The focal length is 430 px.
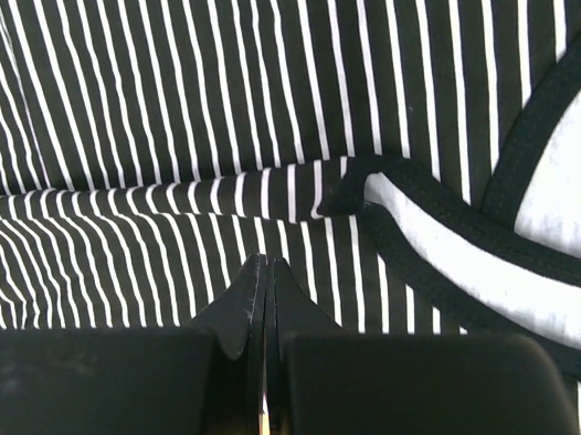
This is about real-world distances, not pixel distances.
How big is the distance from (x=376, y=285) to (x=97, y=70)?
14.5cm

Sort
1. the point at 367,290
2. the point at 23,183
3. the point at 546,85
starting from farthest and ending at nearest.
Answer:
1. the point at 23,183
2. the point at 367,290
3. the point at 546,85

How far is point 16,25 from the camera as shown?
17.9 cm

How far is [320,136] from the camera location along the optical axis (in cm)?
16.1

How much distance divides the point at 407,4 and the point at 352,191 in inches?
2.52

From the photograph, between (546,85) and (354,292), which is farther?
(354,292)

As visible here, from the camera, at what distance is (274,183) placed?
16.2 centimetres

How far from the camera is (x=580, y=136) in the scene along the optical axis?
13.8 centimetres

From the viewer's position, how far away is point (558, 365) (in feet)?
0.11

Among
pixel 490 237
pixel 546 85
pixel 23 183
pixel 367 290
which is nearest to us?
pixel 546 85

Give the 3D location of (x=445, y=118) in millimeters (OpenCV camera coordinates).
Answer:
(52, -33, 147)

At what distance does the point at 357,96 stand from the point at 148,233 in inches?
4.24

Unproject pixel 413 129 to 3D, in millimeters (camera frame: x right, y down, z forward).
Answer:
(43, -31, 152)

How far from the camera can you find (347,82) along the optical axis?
0.15m

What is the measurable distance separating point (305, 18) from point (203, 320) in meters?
0.11

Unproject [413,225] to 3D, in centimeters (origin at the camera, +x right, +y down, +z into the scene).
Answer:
(4.6, 0.3, 16.2)

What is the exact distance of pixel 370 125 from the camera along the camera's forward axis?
15.5cm

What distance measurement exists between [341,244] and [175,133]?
8.2cm

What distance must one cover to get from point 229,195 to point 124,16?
82 millimetres

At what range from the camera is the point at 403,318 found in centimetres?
17.7

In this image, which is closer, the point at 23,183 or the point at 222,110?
the point at 222,110

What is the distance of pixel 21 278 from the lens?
0.748ft
